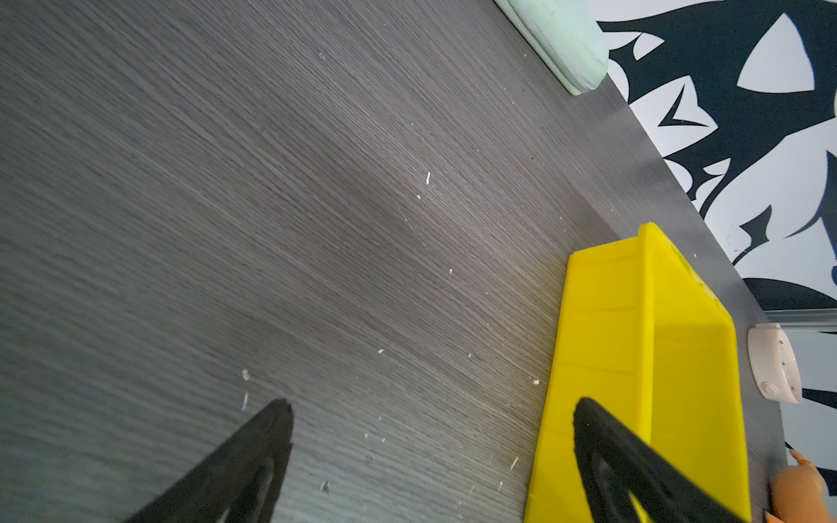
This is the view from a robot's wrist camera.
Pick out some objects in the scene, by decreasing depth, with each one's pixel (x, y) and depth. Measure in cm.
light green case: [563, 33]; 31.4 cm
yellow plastic bin: [641, 335]; 19.5 cm

